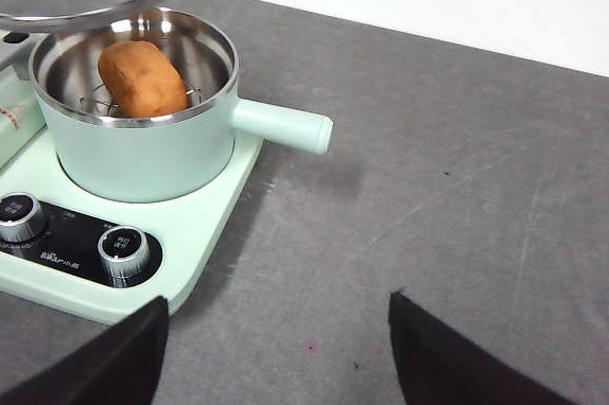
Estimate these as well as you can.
Q: From the wrist camera's view, on which side of the gripper, left or right, could another object sit without sharing the orange-brown potato's side?
A) right
B) left
A: A)
Q: A person stands in front of the camera, facing it. Which of their hands, left or right, is farther from the orange-brown potato?
A) left
B) right
A: A)
